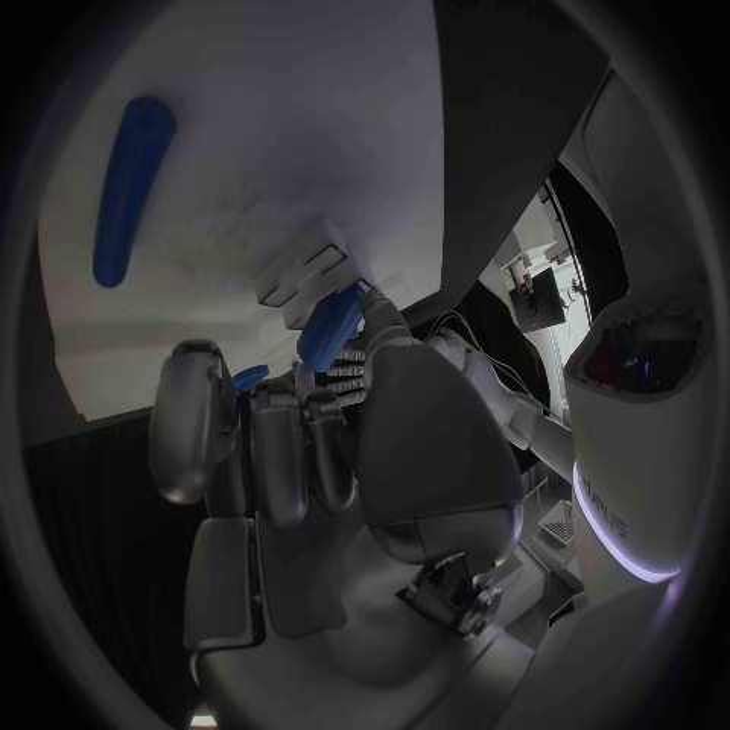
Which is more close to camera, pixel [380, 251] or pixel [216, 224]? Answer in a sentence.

In this photo, of pixel [380, 251] and pixel [216, 224], the one closer to the camera is pixel [216, 224].

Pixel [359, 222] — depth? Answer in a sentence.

The estimated depth of pixel [359, 222] from the camera is 10.2 cm.

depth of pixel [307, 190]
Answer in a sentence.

The distance between the lens and pixel [307, 190] is 7.0 cm.

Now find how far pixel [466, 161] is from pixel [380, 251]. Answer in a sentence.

distance from pixel [380, 251] to pixel [466, 161] is roughly 7.6 cm

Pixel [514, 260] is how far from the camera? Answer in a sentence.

Pixel [514, 260] has a depth from the camera of 121.9 cm.

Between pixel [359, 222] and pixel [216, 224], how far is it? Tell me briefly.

Straight-line distance, pixel [216, 224] to pixel [359, 222]: 7.2 cm.

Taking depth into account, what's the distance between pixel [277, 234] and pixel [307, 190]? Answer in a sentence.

Pixel [277, 234] and pixel [307, 190] sit about 2.4 cm from each other.

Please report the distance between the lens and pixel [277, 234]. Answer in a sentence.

The distance from the camera to pixel [277, 234] is 8.4 cm.

